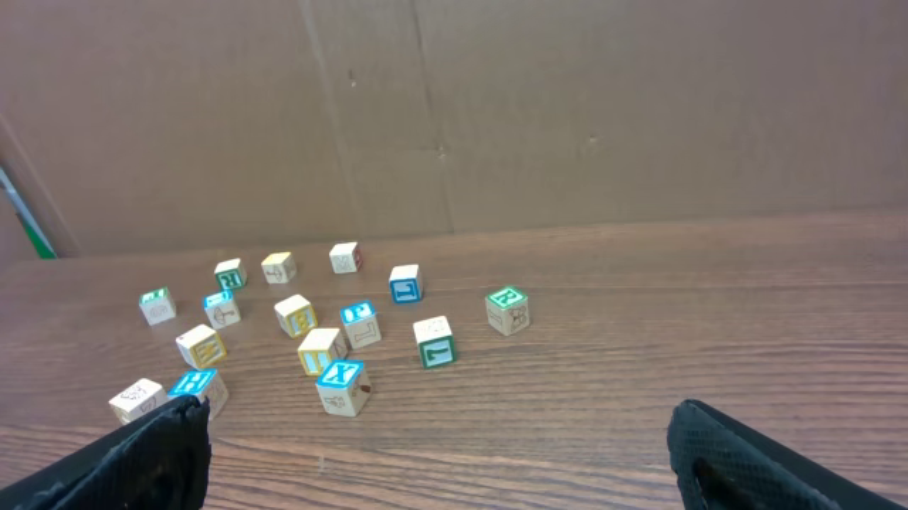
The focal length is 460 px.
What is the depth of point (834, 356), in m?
0.333
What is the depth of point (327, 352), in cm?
39.7
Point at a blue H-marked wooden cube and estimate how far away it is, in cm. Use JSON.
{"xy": [405, 281], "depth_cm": 48.8}
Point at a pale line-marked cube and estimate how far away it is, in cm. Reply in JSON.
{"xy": [139, 398], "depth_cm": 37.4}
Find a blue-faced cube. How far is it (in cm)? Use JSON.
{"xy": [345, 387], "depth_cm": 34.6}
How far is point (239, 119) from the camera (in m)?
0.663
